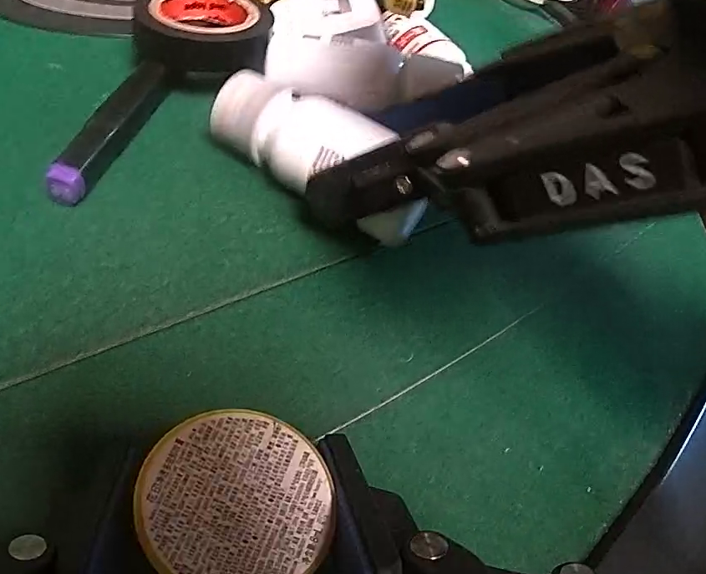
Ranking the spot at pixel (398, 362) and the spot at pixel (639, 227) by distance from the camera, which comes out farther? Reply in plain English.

The farther one is the spot at pixel (639, 227).

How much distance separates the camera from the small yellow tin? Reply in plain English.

Around 9.4 cm.

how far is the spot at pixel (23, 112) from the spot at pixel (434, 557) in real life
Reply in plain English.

They're about 21.9 cm apart.

